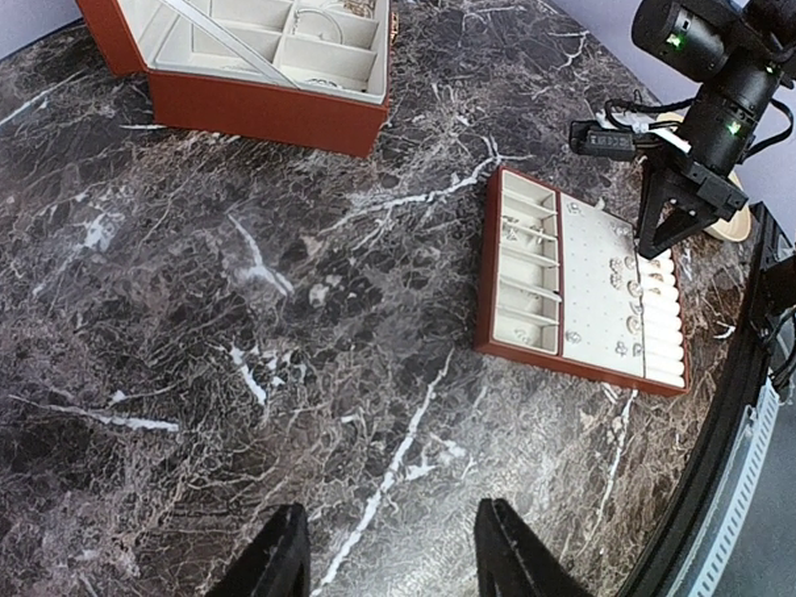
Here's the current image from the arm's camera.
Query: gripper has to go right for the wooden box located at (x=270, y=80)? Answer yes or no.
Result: No
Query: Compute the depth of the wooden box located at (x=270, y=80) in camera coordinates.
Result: 27.7cm
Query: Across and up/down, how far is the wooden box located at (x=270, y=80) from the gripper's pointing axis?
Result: Left by 8.0cm, up by 9.9cm
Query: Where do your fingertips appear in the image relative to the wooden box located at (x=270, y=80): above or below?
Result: Below
